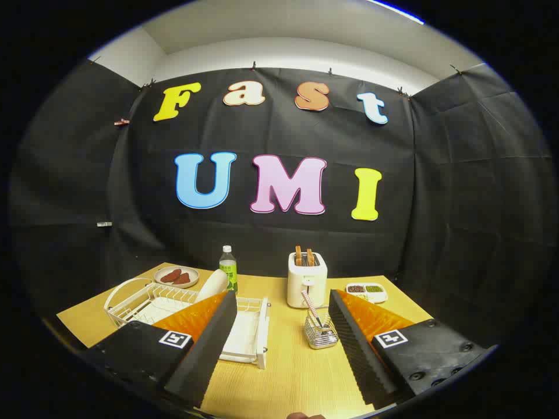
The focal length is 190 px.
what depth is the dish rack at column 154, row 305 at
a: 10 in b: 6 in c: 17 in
c

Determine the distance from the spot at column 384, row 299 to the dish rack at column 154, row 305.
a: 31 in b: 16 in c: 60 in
a

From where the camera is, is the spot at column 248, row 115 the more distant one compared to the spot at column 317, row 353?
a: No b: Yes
b

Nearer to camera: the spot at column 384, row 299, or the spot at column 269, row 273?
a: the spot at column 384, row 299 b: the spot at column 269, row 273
a

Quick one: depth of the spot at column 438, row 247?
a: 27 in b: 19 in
a

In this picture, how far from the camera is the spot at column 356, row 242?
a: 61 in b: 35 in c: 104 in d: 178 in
b

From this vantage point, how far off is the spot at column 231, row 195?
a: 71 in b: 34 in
b

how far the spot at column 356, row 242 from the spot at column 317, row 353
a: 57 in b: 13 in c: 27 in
c

